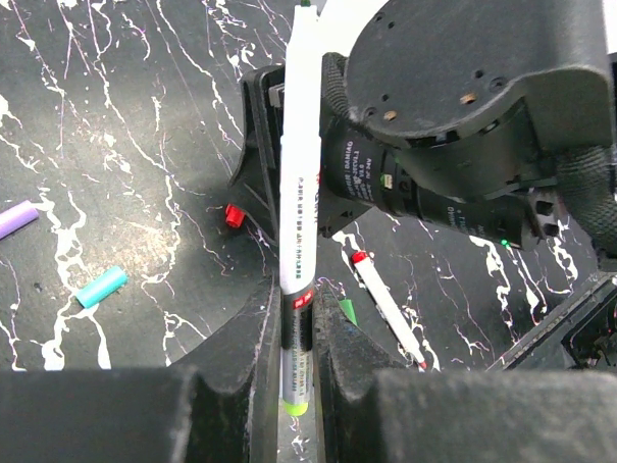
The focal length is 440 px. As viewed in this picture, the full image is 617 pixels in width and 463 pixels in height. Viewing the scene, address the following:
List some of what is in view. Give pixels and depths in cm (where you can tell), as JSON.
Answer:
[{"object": "green cap", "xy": [348, 309]}, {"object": "white pen", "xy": [300, 188], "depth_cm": 11.3}]

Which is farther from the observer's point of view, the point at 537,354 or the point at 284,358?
the point at 537,354

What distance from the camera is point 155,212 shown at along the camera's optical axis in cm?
30.5

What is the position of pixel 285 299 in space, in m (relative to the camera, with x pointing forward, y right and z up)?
(0.124, -0.007, -0.019)

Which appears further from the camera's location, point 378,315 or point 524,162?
point 378,315

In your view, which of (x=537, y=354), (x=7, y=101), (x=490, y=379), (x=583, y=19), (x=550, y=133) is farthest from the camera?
(x=537, y=354)

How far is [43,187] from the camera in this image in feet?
0.910

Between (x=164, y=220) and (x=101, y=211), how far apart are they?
0.041m

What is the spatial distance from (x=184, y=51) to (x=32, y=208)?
0.165m

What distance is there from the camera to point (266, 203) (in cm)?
27.5

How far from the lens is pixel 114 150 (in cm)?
30.2

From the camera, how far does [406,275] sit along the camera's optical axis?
387 mm

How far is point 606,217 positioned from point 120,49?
1.056ft

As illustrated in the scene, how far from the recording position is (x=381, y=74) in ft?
0.432

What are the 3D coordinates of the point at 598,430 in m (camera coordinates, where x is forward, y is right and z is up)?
(0.031, 0.020, -0.014)

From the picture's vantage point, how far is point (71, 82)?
0.300 m

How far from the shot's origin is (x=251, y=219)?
302 millimetres

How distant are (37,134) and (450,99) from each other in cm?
27.3
